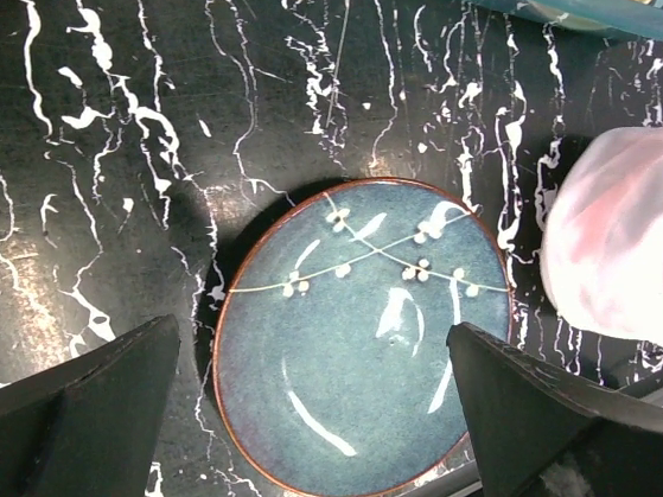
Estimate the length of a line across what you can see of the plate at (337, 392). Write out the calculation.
True size ≈ 20.7 cm
Edges: (291, 489), (424, 184)
Apparent size = sqrt((424 - 291)^2 + (489 - 184)^2) = 333 px
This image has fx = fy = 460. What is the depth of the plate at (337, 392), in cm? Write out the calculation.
Distance from the camera = focal length * true size / apparent size = 460 * 20.7 / 333 = 28.6 cm
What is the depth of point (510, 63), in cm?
32.5
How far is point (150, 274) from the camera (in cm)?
26.0
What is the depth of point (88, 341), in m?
0.25
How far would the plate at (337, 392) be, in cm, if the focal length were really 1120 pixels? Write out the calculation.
Distance from the camera = focal length * true size / apparent size = 1120 * 20.7 / 333 = 69.6 cm
